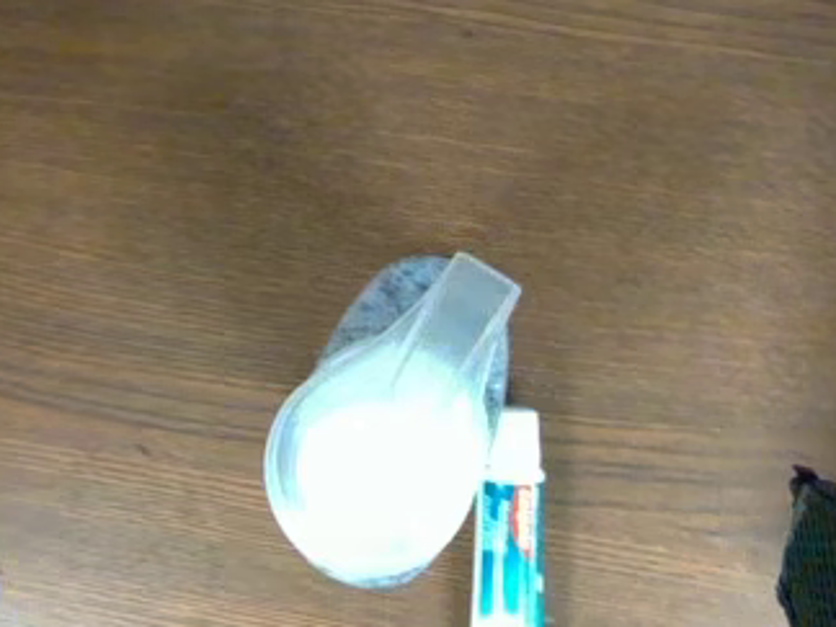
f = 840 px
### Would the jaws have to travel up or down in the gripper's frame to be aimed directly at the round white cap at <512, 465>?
down

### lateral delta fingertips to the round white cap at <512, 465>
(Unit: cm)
4.0 centimeters right

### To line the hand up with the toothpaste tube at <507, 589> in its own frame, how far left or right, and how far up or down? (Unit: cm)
3.8 centimeters right and 15.2 centimeters down

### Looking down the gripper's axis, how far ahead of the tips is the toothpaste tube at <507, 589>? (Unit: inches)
4.9 inches

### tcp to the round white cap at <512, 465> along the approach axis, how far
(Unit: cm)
14.3 centimeters

